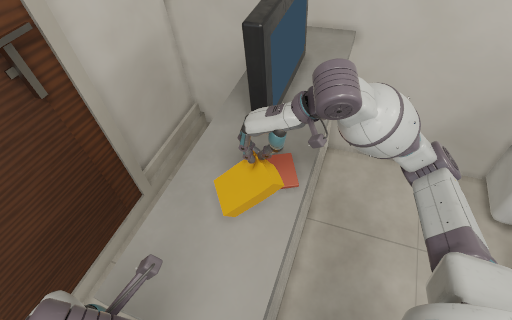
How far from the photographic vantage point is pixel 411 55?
1460 millimetres

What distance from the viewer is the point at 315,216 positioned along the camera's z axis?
176.6cm

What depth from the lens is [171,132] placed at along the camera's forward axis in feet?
6.87

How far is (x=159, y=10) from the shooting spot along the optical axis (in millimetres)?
1709

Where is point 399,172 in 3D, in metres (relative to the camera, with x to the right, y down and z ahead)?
(0.916, 0.080, 1.929)

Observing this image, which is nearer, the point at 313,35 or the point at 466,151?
the point at 313,35

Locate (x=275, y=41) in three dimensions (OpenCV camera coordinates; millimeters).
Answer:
(57, -345, 880)

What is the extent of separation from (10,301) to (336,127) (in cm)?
183.7

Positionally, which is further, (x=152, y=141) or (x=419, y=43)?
(x=152, y=141)

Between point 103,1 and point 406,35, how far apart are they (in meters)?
1.39

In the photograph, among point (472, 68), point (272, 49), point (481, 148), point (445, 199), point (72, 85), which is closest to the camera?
point (445, 199)

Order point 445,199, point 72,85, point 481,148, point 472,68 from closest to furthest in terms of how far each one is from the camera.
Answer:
1. point 445,199
2. point 72,85
3. point 472,68
4. point 481,148

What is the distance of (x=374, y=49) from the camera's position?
1.50m

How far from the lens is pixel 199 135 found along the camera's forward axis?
2285mm

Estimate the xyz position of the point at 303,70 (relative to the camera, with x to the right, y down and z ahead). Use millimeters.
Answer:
(201, -379, 1280)

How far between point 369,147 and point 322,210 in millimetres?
1240

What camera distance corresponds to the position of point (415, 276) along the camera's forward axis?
150.7 cm

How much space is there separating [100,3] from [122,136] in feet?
2.00

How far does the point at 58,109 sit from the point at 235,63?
1016 mm

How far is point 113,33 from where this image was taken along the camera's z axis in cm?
144.5

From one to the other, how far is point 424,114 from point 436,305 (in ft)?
4.92

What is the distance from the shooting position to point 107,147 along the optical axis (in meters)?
1.49

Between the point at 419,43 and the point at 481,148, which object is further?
the point at 481,148
